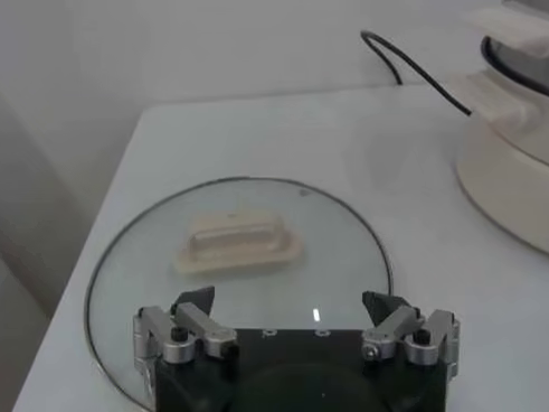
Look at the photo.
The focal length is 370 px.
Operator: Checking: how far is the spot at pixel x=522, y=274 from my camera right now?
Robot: About 33.8 cm
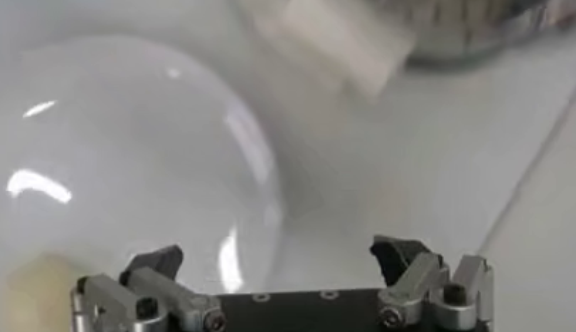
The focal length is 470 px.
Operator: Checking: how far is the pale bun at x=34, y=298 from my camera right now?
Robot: About 40.8 cm
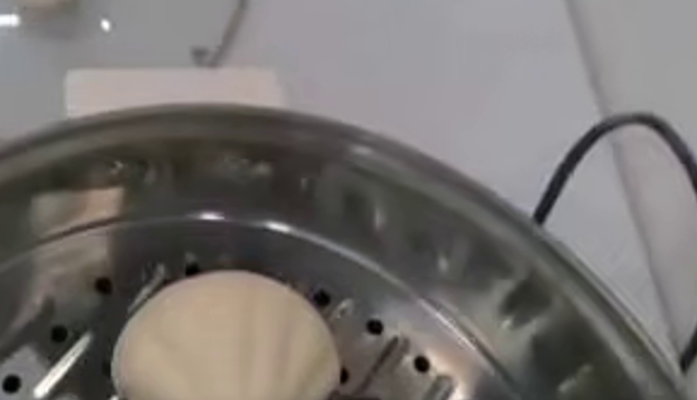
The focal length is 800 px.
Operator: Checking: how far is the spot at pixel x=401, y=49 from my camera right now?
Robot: About 56.8 cm
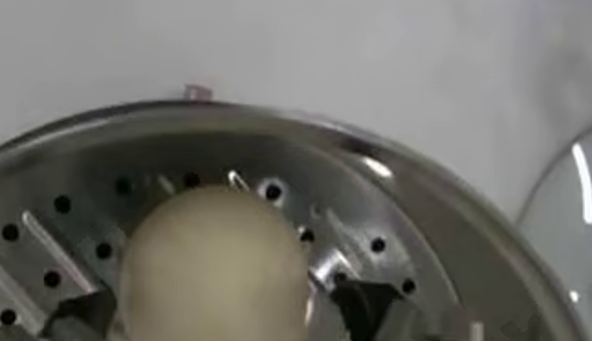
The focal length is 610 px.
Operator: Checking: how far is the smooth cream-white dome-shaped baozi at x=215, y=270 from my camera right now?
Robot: About 23.0 cm
